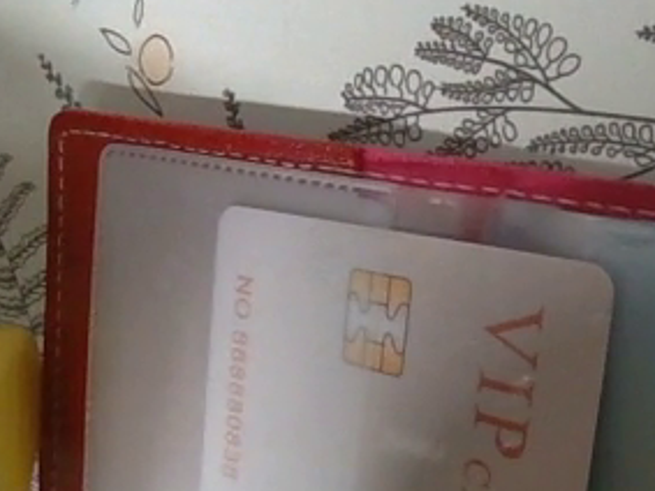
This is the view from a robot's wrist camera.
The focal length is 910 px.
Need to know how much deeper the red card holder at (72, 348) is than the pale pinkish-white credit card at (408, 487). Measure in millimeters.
38 millimetres
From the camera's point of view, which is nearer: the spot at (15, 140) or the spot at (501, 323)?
the spot at (501, 323)
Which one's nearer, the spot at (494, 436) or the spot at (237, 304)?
the spot at (494, 436)
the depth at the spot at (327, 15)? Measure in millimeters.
117 millimetres
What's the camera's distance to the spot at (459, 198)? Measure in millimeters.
103 millimetres
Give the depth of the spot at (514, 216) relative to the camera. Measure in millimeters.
99 millimetres
